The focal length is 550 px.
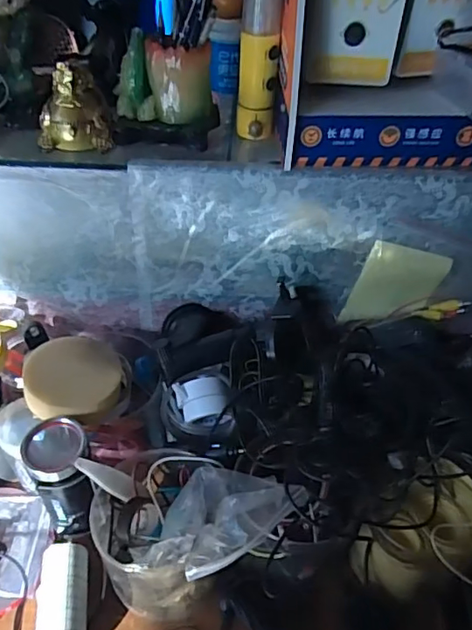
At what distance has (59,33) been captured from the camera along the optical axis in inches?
64.53

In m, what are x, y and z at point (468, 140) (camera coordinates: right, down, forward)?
(0.222, -0.167, 0.526)

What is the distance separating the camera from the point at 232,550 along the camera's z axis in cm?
46.6

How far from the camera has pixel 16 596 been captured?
546 millimetres

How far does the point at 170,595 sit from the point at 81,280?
0.340 m

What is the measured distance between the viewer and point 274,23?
509mm

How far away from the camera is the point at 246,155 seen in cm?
58.5

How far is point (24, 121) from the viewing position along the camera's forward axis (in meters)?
0.571

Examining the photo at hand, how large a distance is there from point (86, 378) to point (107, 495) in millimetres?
119

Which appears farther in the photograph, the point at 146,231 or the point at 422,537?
the point at 146,231

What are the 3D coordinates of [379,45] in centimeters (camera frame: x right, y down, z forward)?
(13.1, -24.6, 50.0)

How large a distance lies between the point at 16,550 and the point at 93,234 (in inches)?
13.56

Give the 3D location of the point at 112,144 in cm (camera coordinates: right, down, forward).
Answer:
(-12.4, -17.1, 55.1)

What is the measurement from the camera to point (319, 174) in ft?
1.728

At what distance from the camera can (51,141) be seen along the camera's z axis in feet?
1.774

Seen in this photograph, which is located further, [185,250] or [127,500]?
[185,250]

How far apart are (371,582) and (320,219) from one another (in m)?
0.364

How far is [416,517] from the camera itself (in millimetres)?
527

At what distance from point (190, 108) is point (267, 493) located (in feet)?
1.235

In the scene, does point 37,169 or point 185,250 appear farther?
point 185,250

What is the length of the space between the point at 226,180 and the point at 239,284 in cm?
12.9
